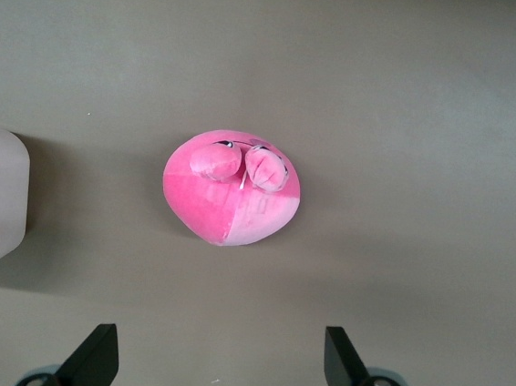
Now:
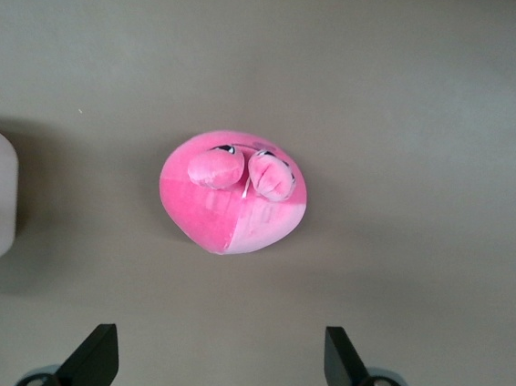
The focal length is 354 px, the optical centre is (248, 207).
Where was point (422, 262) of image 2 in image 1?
[412, 255]
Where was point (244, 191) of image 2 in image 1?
[242, 183]
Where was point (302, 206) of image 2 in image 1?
[296, 199]
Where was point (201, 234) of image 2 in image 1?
[202, 225]
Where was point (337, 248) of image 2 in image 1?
[331, 243]
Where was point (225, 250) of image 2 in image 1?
[224, 240]
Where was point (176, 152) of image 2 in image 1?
[178, 150]
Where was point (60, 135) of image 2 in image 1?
[69, 136]
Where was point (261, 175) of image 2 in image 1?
[256, 167]
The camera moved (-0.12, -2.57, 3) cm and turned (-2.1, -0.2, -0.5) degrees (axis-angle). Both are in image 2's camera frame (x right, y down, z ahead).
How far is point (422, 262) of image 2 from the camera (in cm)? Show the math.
In image 1: (412, 255)
Lens distortion: small
Corrected for the turn = (412, 255) rotated by (2.1, 0.2, 0.5) degrees = (412, 243)
Shift in y = 243 - 262 = -19 px
Pixels from centre = 243 - 207 = 36 px
Depth = (focal length * move down - pixels from centre * move ahead) / shift = (354 * (-2.57) - 36 * 3) / (-19) = (-909.78 - 108) / (-19) = -1017.78 / (-19) = 53.6 cm
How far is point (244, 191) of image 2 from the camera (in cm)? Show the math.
In image 1: (242, 183)
Lens distortion: small
Corrected for the turn = (242, 183) rotated by (2.1, 0.2, 0.5) degrees = (243, 170)
Shift in y = 170 - 191 = -21 px
Pixels from centre = 170 - 207 = -37 px
Depth = (focal length * move down - pixels from centre * move ahead) / shift = (354 * (-2.57) - (-37) * 3) / (-21) = (-909.78 - (-111)) / (-21) = -798.78 / (-21) = 38.0 cm
